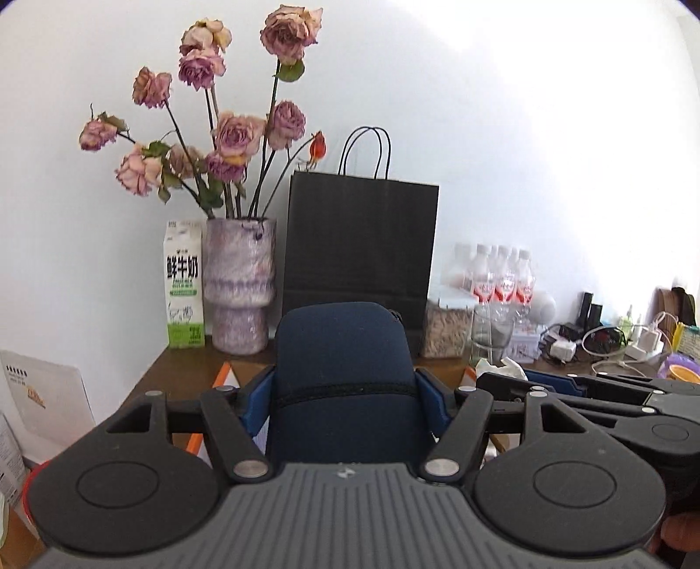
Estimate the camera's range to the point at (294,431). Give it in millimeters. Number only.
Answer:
115
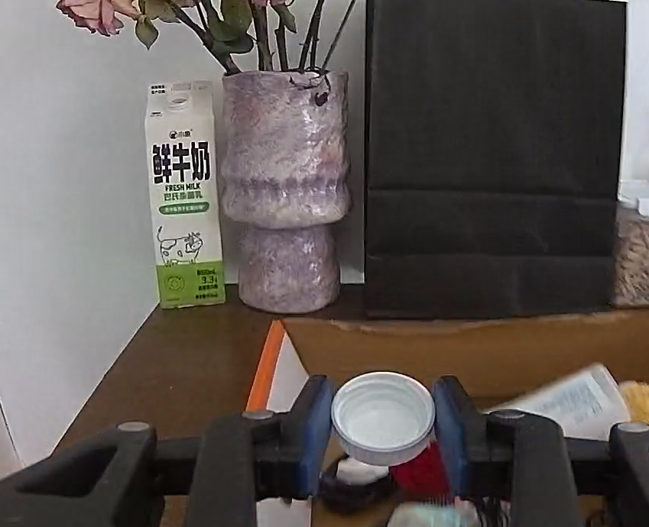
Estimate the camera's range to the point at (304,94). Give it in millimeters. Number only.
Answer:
505
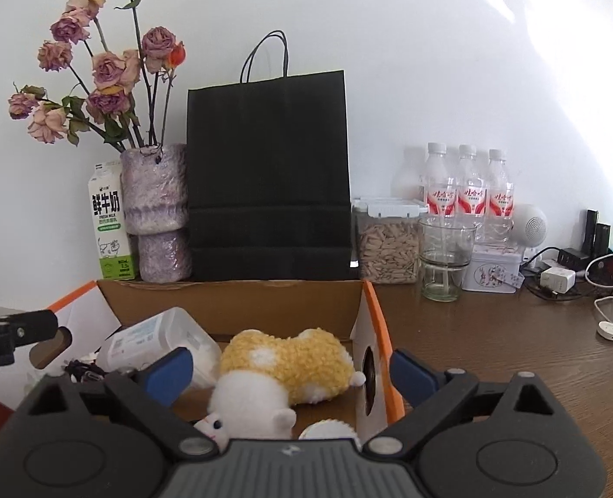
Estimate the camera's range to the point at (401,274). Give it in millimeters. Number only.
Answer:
489
